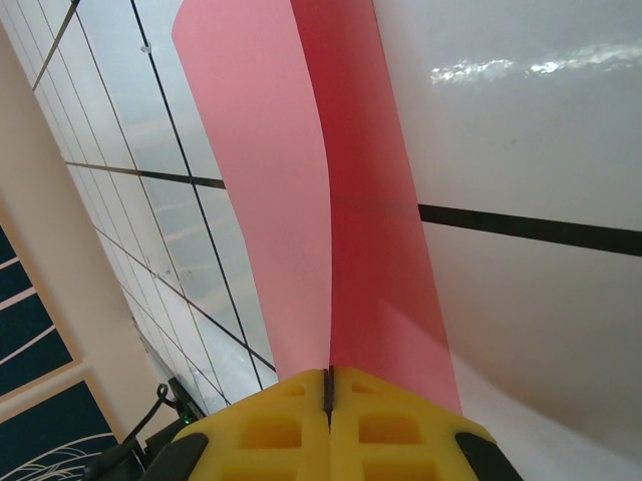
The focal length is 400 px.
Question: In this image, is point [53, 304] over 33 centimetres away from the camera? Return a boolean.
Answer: True

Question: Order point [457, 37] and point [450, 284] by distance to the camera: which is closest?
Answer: Point [457, 37]

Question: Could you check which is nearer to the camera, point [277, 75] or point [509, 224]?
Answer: Point [509, 224]

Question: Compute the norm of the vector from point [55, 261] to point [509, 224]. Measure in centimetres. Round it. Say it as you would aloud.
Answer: Seventy-two centimetres

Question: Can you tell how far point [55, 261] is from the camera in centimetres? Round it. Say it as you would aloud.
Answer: Sixty-three centimetres

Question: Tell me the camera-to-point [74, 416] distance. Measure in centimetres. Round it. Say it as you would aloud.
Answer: Seventy centimetres

